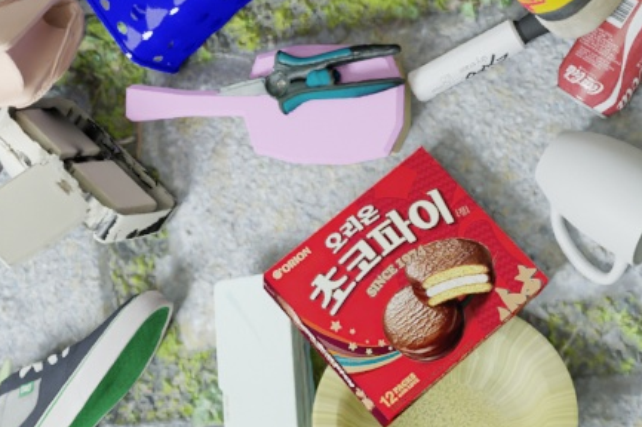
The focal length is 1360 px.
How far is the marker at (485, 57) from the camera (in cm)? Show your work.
Opposite edges: (411, 90), (539, 20)
Actual span parallel to the image plane ≈ 10.7 cm
Apparent span = √((539 − 411)² + (90 − 20)²) = 146 px
Distance = focal length × actual span ÷ apparent span = 1360 × 10.7 ÷ 146 = 99.7 cm
